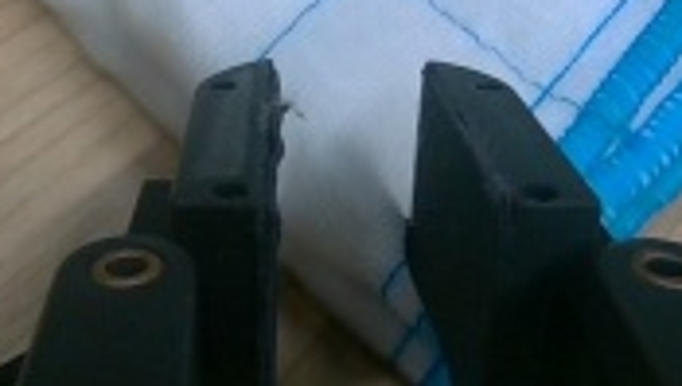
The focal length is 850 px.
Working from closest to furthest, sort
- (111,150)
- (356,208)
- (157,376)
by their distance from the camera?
(157,376), (356,208), (111,150)

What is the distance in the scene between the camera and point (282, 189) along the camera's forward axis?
0.10 m

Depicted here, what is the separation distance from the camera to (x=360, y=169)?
10.2cm

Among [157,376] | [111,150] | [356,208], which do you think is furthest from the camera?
[111,150]

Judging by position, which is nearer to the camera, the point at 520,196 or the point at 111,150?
the point at 520,196

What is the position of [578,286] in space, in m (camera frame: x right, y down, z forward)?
(0.020, 0.008, 0.075)

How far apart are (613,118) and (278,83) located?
56 millimetres

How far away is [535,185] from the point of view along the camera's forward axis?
75 millimetres

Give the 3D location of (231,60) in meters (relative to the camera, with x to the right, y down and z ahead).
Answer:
(-0.014, -0.017, 0.106)

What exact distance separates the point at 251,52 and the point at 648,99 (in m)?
0.07

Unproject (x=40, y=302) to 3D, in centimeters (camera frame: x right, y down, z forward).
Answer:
(-4.0, 1.4, 11.2)

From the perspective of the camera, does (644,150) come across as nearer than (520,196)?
No

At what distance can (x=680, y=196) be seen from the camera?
0.14 meters

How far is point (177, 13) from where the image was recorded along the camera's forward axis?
0.11 meters

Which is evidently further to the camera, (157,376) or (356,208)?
(356,208)

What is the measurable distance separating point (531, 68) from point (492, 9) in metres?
0.01

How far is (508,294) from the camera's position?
2.97 inches

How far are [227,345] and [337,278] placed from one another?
0.03 metres

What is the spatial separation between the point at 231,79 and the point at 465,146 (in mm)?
27

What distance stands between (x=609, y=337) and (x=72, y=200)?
0.255ft

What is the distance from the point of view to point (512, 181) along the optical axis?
7.6 cm

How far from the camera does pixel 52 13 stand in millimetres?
131

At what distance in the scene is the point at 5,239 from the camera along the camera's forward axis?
0.371ft
